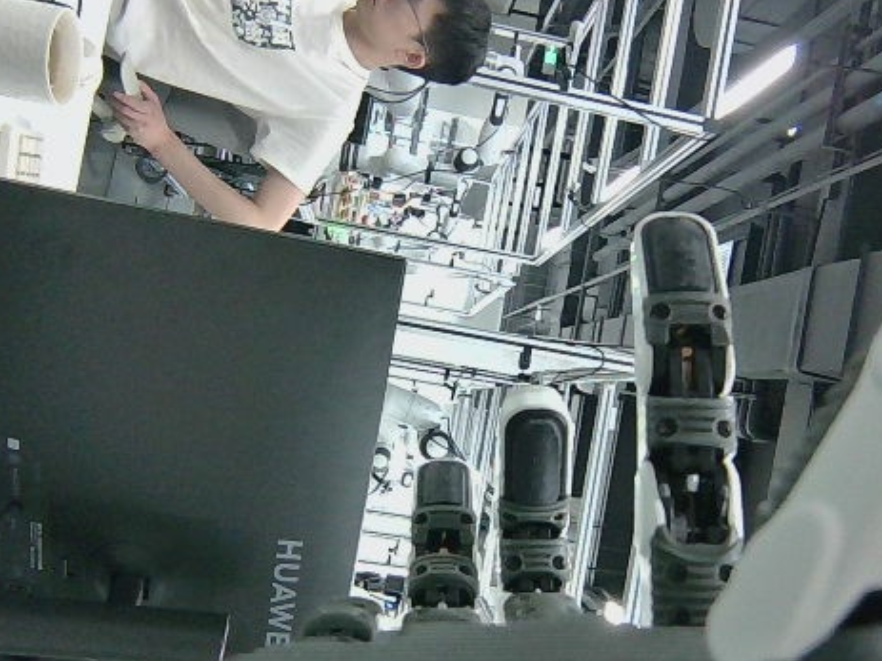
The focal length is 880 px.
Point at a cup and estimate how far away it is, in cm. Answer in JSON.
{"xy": [29, 54], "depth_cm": 74.8}
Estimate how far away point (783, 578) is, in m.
0.079
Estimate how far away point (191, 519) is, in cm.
63.0
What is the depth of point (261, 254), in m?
0.566
